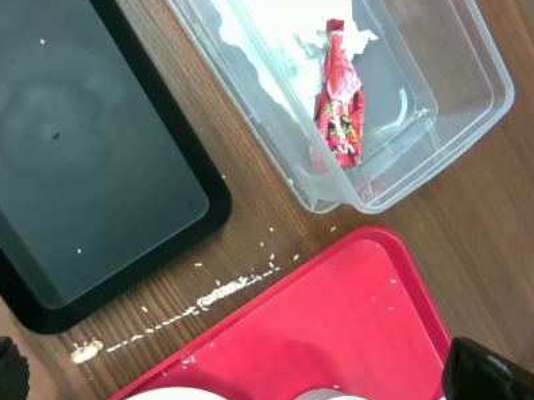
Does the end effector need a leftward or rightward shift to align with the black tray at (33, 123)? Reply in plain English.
For alignment with the black tray at (33, 123), the direction of travel is left.
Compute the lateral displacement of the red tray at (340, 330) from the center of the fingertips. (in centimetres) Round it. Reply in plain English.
The sideways correction needed to align the end effector with the red tray at (340, 330) is 11 centimetres right.
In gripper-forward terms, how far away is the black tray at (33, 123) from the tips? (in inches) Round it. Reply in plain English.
The axial distance from the jaws to the black tray at (33, 123) is 11 inches.
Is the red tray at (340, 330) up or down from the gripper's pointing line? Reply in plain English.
For pointing at the red tray at (340, 330), the required vertical shift in the gripper's own frame is down.
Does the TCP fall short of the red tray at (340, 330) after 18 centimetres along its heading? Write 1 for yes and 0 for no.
1
